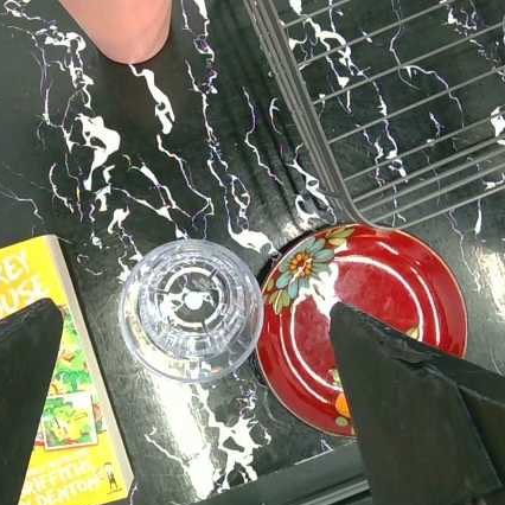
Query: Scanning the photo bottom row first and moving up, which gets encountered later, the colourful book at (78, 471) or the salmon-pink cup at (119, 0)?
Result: the salmon-pink cup
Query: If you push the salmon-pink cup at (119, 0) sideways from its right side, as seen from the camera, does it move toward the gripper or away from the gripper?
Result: away from the gripper
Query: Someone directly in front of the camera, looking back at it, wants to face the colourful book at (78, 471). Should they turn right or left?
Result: right
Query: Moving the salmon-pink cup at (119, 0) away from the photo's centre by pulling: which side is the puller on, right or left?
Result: left
